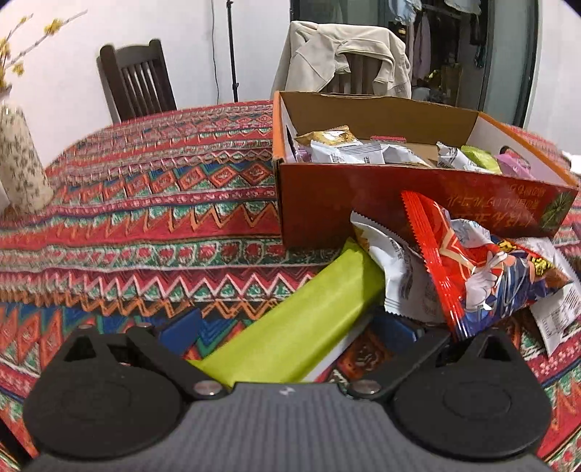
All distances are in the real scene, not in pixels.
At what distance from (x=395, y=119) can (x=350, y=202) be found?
0.25 m

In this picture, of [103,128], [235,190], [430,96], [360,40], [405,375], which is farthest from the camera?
[430,96]

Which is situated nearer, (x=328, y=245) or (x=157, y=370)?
(x=157, y=370)

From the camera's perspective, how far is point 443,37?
2339 mm

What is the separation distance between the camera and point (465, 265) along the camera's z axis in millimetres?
104

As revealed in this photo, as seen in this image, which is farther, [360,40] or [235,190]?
[360,40]

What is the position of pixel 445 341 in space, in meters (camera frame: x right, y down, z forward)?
(0.055, 0.035, 0.079)

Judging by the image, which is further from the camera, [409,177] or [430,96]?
[430,96]

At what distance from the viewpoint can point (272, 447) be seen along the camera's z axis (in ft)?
0.13

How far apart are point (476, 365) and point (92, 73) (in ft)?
2.76

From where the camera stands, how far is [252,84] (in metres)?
1.51

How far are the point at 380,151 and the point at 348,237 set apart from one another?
0.281 feet

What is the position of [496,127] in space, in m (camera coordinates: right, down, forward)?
(0.306, -0.169, 0.285)

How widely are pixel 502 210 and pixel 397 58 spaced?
104.5cm

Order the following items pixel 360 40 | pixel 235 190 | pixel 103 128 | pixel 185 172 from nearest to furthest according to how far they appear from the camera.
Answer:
pixel 235 190
pixel 185 172
pixel 103 128
pixel 360 40

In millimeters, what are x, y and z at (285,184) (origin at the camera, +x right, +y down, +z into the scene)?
(-2, -34, 158)

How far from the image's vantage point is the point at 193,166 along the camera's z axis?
0.31 metres

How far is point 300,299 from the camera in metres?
0.14

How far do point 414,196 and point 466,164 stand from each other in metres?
0.17

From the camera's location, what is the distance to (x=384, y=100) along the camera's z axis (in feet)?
1.04

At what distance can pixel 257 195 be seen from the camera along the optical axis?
253mm

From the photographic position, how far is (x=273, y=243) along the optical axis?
203 mm

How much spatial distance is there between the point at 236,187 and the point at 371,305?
0.593 feet
